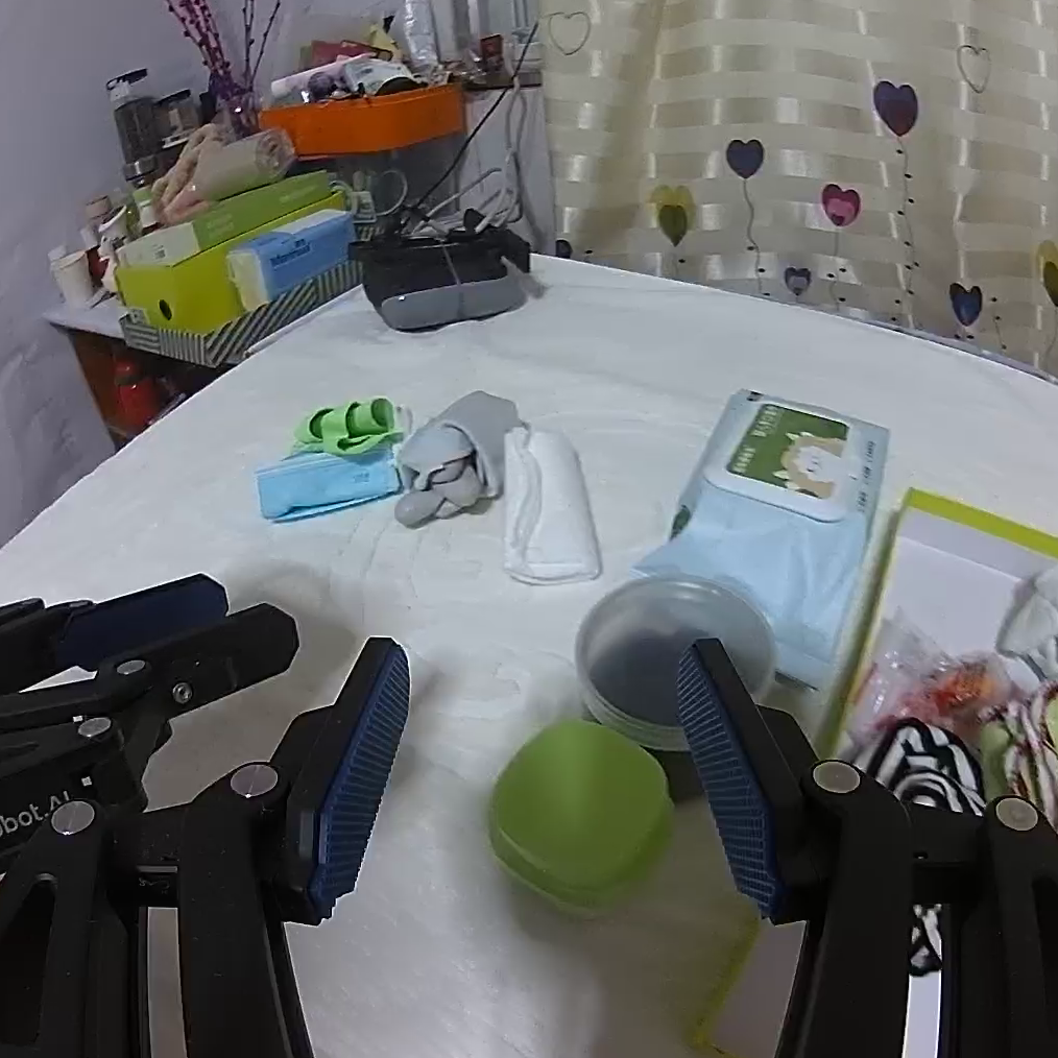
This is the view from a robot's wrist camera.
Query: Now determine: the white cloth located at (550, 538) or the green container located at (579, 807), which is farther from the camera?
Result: The white cloth.
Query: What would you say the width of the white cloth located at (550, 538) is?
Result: 4.3 cm.
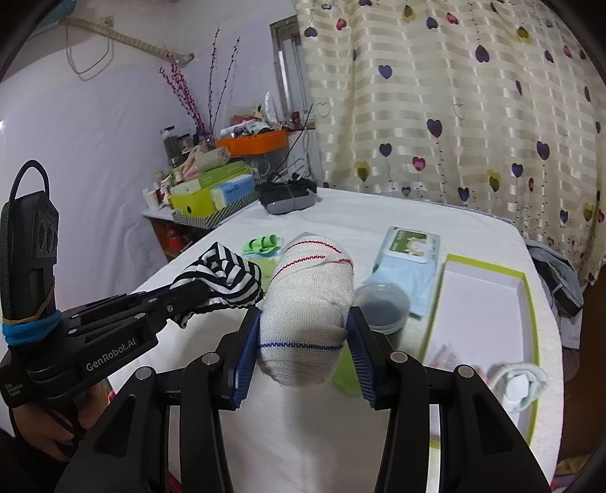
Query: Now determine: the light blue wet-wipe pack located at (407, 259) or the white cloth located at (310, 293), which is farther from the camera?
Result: The light blue wet-wipe pack.
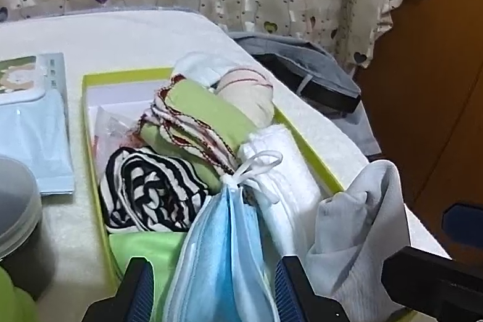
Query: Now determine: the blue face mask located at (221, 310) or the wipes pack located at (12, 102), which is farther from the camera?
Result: The wipes pack.
